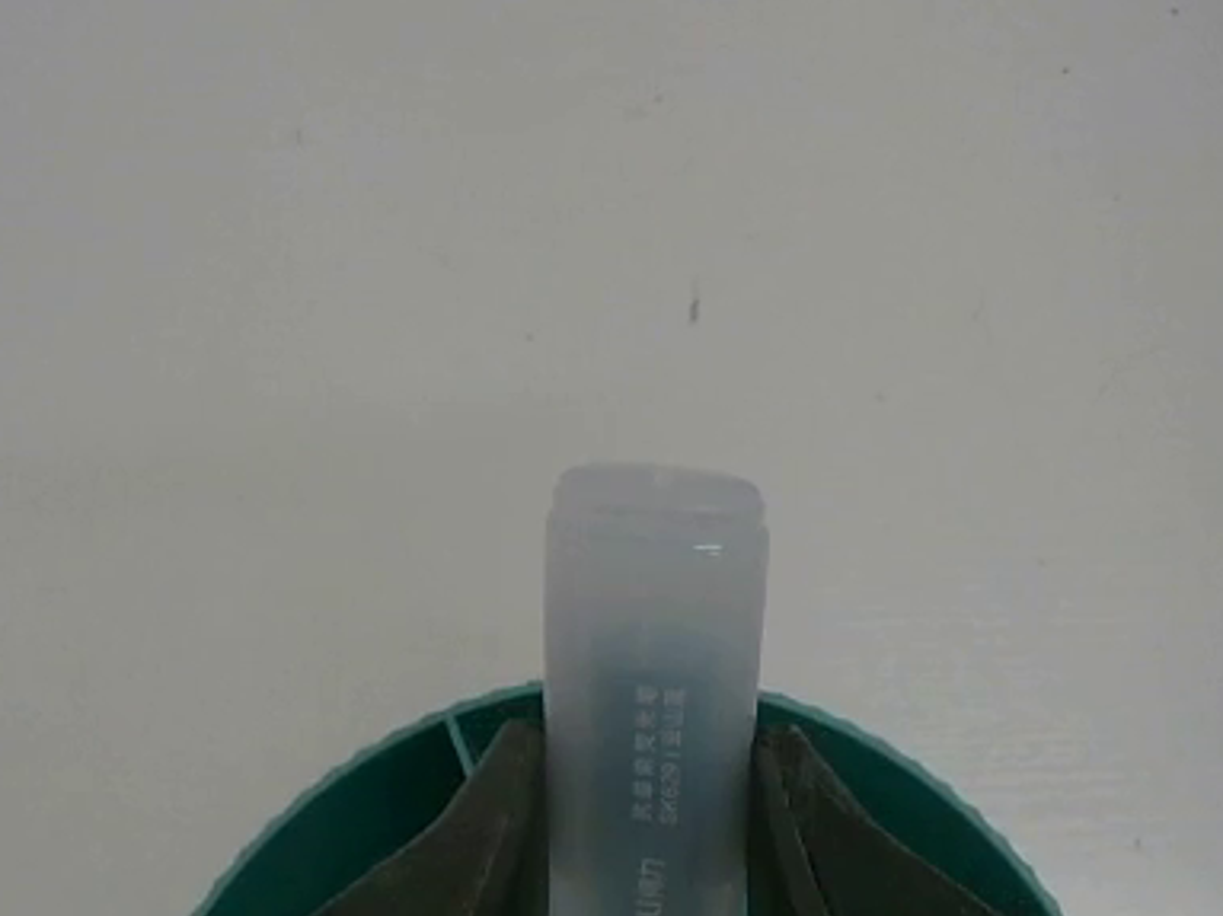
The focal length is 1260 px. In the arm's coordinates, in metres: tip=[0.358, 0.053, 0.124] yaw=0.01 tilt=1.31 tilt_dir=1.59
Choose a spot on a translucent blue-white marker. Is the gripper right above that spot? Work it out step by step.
Translucent blue-white marker: at (659, 550)
Spot straight below the gripper: (654, 756)
Offset right in the image ~ 0.001 m
Offset up in the image ~ 0.013 m
Image right, in the arm's axes = (cos(yaw), sin(yaw)) = (cos(0.01), sin(0.01)) = (1.000, 0.010)
Image up, in the arm's axes = (-sin(yaw), cos(yaw)) = (-0.010, 1.000)
Move = offset right * image right + offset up * image up = 0.001 * (1.000, 0.010) + 0.013 * (-0.010, 1.000) = (0.001, 0.013) m
New position = tip + move = (0.358, 0.053) + (0.001, 0.013) = (0.359, 0.066) m
Distance to move = sqrt(0.001**2 + 0.013**2) = 0.013 m
Lined up (within 0.02 m)? 0.013 < 0.02, so yes
